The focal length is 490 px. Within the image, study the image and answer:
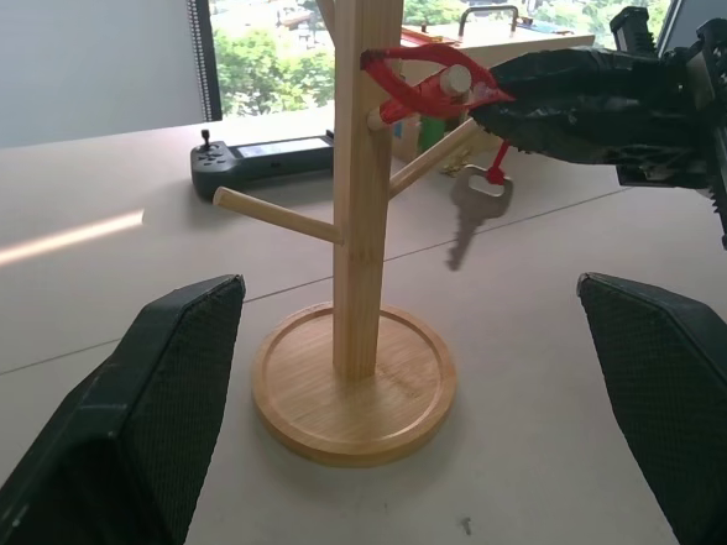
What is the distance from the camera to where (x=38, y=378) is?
29.2cm

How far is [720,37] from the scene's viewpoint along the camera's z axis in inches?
6.71

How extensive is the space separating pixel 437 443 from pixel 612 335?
20.3 centimetres

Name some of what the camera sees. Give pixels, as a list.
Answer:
- desk (123,252)
- little silver key (469,215)

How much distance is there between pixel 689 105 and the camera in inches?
7.03

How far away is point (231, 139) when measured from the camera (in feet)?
1.972

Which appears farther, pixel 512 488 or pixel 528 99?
pixel 512 488

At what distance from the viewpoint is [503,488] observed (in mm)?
252

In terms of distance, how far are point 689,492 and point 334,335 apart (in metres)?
0.232

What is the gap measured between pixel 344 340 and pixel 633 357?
0.211 meters

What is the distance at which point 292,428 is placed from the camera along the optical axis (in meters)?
0.262

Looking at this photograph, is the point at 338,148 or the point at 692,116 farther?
the point at 338,148

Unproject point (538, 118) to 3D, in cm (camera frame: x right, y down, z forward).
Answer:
(6.0, -5.3, 16.7)

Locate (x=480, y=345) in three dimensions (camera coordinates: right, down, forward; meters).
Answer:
(0.082, 0.051, 0.344)

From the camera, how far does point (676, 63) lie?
179mm

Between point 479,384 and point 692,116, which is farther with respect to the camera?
point 479,384

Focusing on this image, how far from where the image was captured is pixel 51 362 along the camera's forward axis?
0.992 feet

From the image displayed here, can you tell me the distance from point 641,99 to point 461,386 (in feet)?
0.642
